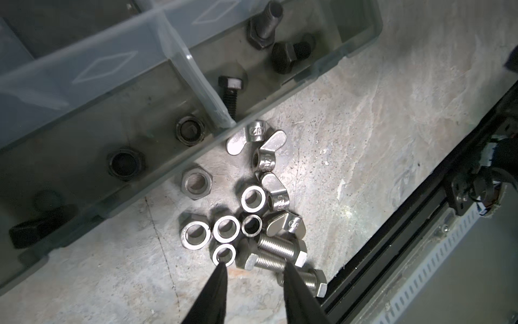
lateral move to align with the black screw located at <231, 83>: Left: 1.6 cm.
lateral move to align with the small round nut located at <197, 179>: Left: 4.6 cm.
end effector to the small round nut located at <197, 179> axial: 6.8 cm.
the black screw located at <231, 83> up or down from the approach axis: Up.
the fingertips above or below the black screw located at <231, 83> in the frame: Below.
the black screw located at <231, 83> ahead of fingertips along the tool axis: 8.2 cm.
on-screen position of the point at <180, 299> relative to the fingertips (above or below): Below.
